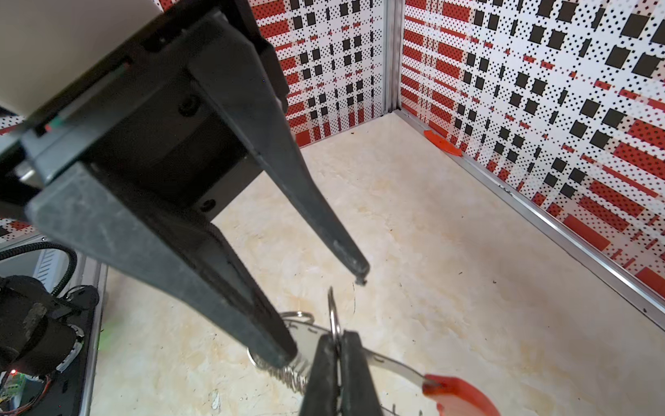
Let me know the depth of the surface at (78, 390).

approx. 0.379 m

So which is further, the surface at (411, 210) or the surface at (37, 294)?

the surface at (411, 210)

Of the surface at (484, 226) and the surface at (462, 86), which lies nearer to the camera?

the surface at (484, 226)

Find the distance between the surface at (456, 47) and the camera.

approx. 0.547 m

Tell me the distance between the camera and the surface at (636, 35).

approx. 0.313 m

